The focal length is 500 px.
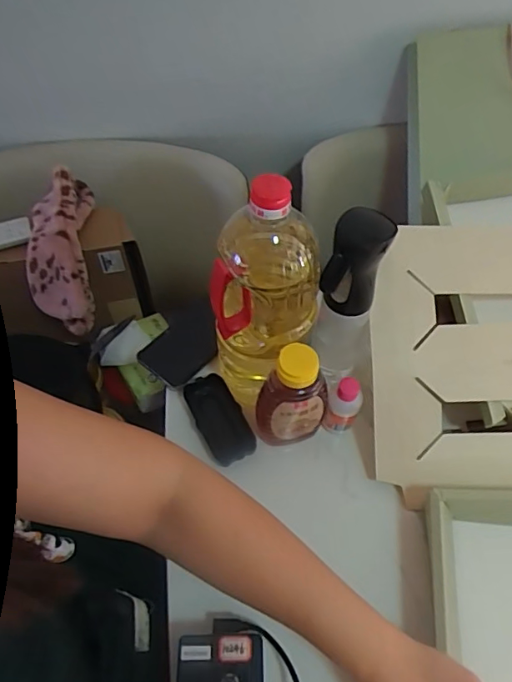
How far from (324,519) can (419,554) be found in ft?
0.336

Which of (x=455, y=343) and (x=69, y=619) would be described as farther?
(x=455, y=343)

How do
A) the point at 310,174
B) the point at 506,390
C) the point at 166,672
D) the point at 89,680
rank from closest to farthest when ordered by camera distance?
1. the point at 89,680
2. the point at 166,672
3. the point at 506,390
4. the point at 310,174

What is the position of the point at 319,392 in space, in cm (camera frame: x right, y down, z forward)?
(6.6, 5.3, 52.1)

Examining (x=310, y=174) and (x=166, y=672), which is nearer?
(x=166, y=672)

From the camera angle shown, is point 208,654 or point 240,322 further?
point 240,322

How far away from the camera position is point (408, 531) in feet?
1.763

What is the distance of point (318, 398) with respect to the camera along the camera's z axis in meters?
0.521

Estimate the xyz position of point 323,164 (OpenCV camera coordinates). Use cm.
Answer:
(10.5, -27.5, 78.7)

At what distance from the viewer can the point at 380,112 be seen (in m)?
0.808

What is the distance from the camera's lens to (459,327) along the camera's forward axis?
1.821ft

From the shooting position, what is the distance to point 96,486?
36.2 centimetres

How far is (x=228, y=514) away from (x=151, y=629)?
0.176 metres

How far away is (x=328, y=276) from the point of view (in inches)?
18.74

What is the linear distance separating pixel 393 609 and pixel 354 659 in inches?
4.15

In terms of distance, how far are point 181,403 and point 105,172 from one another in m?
0.436

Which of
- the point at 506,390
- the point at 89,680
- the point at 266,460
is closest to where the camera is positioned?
the point at 89,680

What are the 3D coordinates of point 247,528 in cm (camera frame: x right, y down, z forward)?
(-0.7, 15.2, 40.9)

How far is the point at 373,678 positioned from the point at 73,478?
27.9cm

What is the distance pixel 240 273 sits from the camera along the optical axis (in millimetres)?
468

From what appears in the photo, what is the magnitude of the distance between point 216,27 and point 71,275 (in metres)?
0.361

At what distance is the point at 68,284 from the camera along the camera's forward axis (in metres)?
0.700

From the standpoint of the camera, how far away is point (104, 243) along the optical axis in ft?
2.331
